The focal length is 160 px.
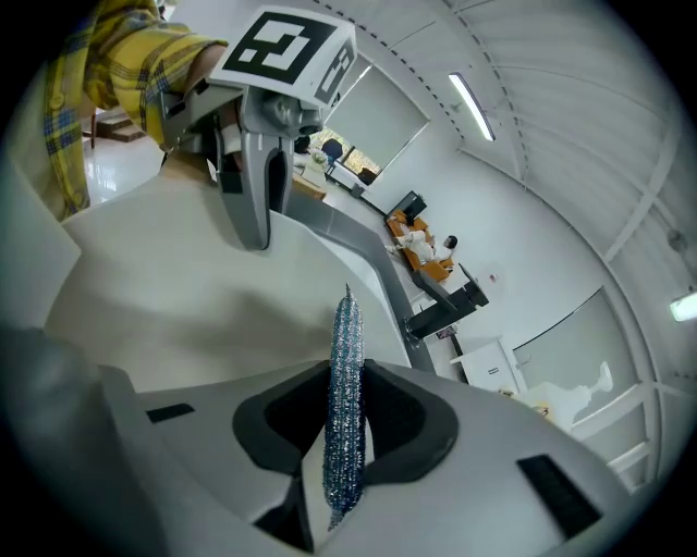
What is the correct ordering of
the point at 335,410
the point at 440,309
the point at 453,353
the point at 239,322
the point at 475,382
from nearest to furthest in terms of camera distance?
1. the point at 335,410
2. the point at 239,322
3. the point at 440,309
4. the point at 475,382
5. the point at 453,353

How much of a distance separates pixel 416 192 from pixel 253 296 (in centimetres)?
427.4

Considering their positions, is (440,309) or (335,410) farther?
(440,309)

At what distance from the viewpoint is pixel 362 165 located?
318.8cm

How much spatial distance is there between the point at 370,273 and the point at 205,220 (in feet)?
1.26

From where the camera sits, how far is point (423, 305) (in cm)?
193.2

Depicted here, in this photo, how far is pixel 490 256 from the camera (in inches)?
82.94

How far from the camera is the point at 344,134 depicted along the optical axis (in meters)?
2.68

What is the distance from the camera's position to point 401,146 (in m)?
2.84

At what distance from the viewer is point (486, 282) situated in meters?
2.09

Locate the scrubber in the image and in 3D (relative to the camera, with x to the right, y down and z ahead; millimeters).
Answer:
(345,370), at (-2, 56, 93)

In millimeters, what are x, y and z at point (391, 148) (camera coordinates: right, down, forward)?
(877, -2739, 2882)

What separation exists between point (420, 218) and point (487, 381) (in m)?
3.17

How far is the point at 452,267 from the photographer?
2588 mm

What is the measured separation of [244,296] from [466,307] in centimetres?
35.5

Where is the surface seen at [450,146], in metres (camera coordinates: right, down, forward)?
(2.195, -2.894, 2.685)

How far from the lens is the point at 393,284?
456 millimetres
